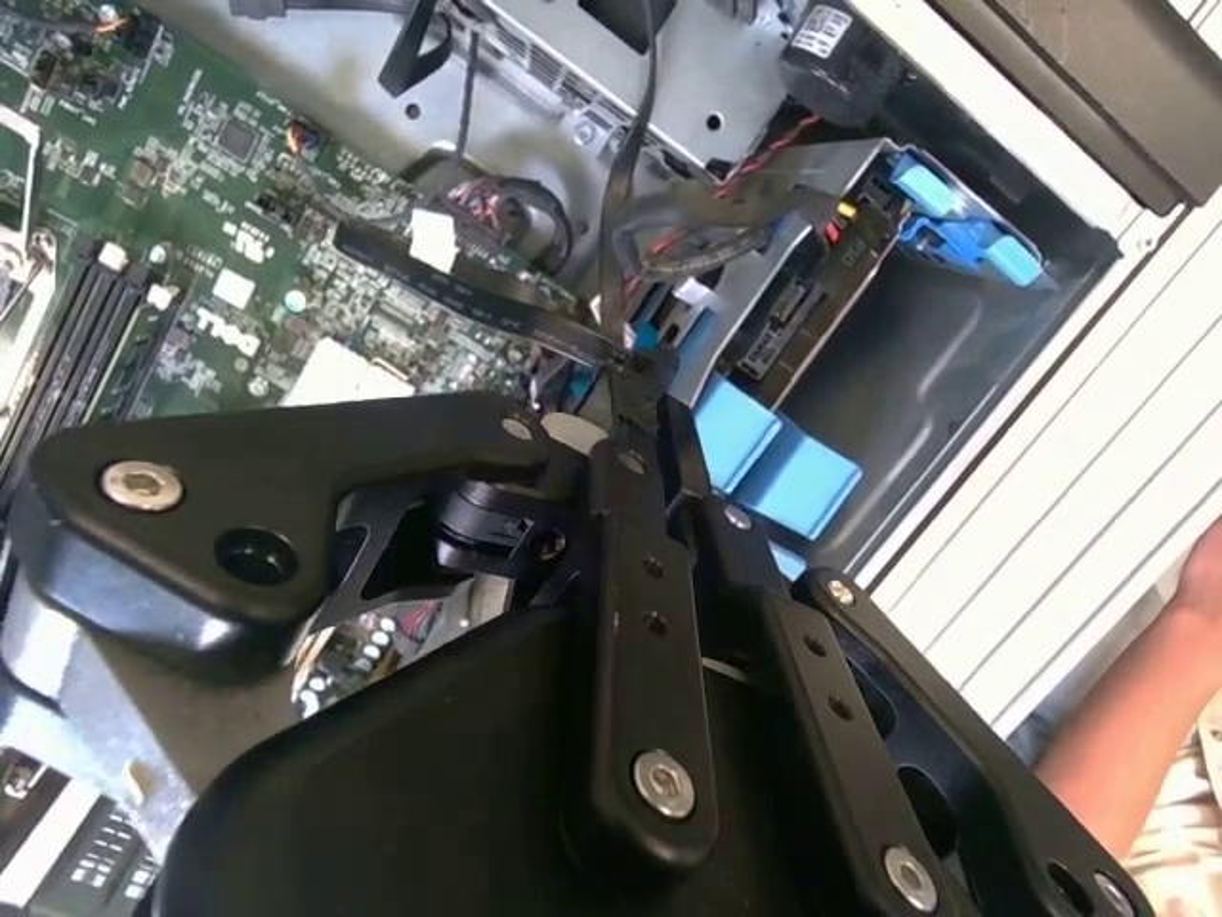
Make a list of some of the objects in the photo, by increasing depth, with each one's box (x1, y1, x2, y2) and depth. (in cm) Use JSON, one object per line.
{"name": "blue plastic latch", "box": [892, 155, 960, 218], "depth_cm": 18.7}
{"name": "black cylindrical component", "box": [781, 0, 905, 128], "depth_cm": 19.2}
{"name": "blue plastic latch", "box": [901, 216, 1043, 287], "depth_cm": 20.8}
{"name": "blue plastic latch", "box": [695, 374, 783, 491], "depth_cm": 20.8}
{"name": "blue plastic latch", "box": [733, 420, 863, 539], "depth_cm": 21.7}
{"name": "blue plastic latch", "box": [769, 543, 808, 581], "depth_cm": 22.0}
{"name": "green circuit board", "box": [0, 0, 529, 416], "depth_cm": 28.6}
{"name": "black memory slot", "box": [0, 241, 120, 514], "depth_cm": 29.1}

